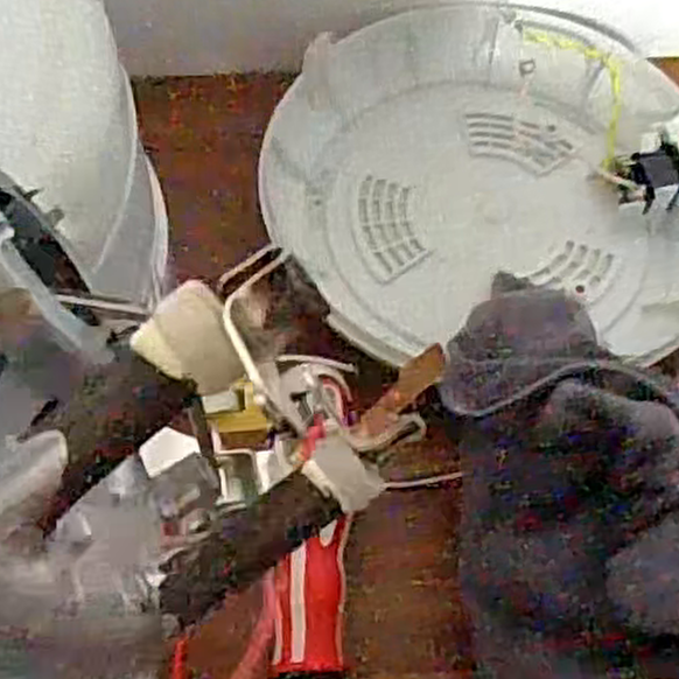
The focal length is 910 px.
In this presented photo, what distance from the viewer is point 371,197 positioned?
0.417 m

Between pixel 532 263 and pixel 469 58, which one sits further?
pixel 469 58

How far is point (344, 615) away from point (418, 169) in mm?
209

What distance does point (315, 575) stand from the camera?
0.318 m

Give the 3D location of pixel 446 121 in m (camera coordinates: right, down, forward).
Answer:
(0.053, -0.107, 0.443)

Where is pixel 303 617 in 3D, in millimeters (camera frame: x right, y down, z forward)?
(-12, 94, 312)

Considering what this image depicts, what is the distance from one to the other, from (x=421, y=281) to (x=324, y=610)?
0.153m

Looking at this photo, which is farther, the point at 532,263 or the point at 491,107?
the point at 491,107

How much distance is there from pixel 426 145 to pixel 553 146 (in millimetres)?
62

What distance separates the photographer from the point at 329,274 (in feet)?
1.318

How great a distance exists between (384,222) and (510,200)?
6.2 centimetres

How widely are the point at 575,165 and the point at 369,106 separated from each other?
0.339 feet

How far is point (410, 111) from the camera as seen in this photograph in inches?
17.44

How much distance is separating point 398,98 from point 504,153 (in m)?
0.060

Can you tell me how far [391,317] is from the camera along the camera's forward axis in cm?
39.5

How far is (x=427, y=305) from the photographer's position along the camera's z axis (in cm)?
39.7

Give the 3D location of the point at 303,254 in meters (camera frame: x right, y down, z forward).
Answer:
(-0.016, -0.038, 0.402)

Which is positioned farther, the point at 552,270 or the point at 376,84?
the point at 376,84

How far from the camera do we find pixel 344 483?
331 millimetres

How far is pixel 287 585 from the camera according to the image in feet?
1.037

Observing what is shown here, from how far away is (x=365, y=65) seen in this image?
0.450 meters
